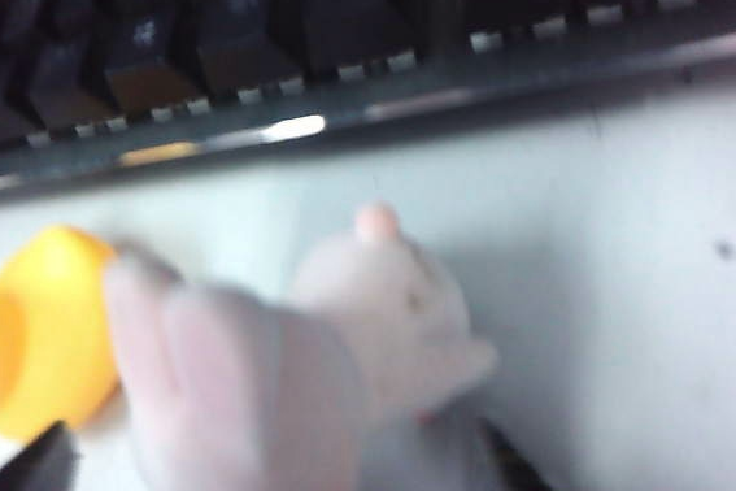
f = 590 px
To pan the camera from the pale pink rabbit doll at (264,407) toward the yellow duck at (16,356), which way should it turn, left or right?
A. right
B. left
B.
Going left to right through the image, is the yellow duck at (16,356) the first of the pale pink rabbit doll at (264,407) and the yellow duck at (16,356) you would count?
A. no
B. yes
B.
To keep the part of the black keyboard at (94,30) in the shot while discarding one half, right or left, which half goes?
A. left
B. right
B.
A robot reported the yellow duck at (16,356) as the less distant object compared with the pale pink rabbit doll at (264,407). Was that report accurate?
A. yes
B. no
B.
If two balls were rolled at equal speed straight from the camera, one to the pale pink rabbit doll at (264,407) and one to the yellow duck at (16,356), which object would be hit later, the pale pink rabbit doll at (264,407) or the yellow duck at (16,356)?
A. the yellow duck
B. the pale pink rabbit doll
A.
